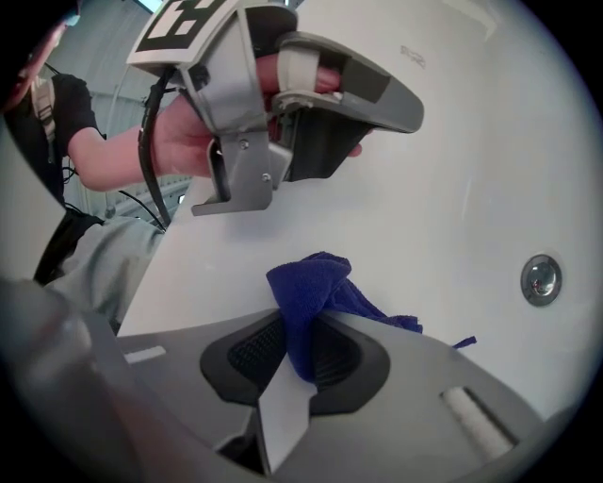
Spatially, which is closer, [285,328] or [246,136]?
[246,136]

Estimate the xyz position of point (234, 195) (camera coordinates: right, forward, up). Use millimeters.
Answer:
(-45, 89, 29)

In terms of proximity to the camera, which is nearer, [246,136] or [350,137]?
[246,136]

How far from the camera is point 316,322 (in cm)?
9.0

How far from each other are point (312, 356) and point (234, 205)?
12.9cm

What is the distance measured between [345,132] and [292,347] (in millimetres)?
169

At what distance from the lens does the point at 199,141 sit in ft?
0.24

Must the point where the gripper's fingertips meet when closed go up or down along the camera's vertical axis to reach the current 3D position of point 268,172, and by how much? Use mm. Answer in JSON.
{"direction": "up", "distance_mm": 94}

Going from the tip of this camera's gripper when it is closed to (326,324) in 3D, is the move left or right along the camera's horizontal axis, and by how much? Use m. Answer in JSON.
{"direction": "right", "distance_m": 0.023}

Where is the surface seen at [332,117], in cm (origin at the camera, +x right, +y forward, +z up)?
(2.2, 8.1, 8.5)

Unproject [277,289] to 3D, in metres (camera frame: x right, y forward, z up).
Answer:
(-0.018, 0.103, -0.038)

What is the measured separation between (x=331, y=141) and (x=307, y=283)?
109mm

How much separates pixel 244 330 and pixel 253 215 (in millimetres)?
103

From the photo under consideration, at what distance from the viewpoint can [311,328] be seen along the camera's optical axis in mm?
93

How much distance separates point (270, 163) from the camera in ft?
0.27

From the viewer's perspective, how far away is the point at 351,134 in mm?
90

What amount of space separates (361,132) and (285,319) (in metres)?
0.15

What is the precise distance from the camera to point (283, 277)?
102mm

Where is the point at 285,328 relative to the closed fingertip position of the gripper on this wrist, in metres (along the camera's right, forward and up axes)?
(-0.005, -0.011, -0.014)

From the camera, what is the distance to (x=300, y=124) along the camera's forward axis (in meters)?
0.08

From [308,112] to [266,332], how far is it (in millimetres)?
144

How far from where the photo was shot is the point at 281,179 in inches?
3.65

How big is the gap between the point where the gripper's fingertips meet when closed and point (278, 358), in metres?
0.04

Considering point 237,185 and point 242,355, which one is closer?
point 242,355

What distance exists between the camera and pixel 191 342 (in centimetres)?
4.8
